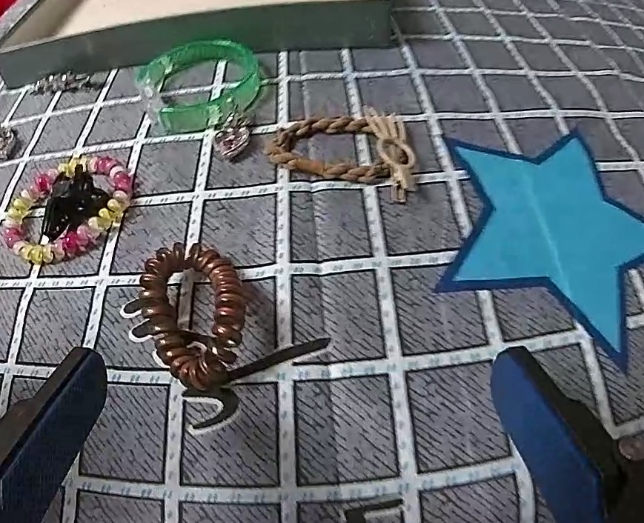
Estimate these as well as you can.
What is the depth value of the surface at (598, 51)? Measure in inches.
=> 10.7in
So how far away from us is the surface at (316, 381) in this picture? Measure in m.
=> 0.156m
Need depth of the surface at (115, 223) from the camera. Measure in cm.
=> 19.6cm
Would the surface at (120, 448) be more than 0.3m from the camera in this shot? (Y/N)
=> N
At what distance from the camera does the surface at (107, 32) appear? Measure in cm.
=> 24.2cm
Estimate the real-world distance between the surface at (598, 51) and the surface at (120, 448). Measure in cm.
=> 38.0cm
